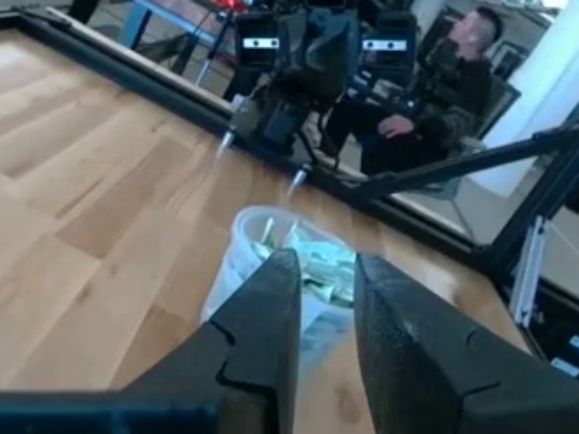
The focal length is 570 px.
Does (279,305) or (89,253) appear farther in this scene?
(89,253)

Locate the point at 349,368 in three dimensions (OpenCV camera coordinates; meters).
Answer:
(0.046, 0.115, 0.439)

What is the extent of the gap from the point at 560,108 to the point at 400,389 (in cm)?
416.2

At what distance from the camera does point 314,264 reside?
0.35m

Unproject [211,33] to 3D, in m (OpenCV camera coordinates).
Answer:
(-0.259, -0.611, 1.847)

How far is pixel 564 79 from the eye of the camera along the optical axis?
3.64 meters

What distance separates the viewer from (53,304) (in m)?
0.34

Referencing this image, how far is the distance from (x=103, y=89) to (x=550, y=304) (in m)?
0.70

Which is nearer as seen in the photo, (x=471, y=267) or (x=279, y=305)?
(x=279, y=305)

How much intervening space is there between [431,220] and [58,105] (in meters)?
0.54

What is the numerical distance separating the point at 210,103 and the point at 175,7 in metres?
1.17

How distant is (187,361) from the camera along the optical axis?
6.5cm

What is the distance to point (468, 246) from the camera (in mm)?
825

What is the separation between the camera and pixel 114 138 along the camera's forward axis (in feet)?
1.90

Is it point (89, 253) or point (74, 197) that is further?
point (74, 197)

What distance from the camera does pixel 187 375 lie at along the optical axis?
0.06 meters

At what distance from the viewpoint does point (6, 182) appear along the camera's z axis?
0.42m
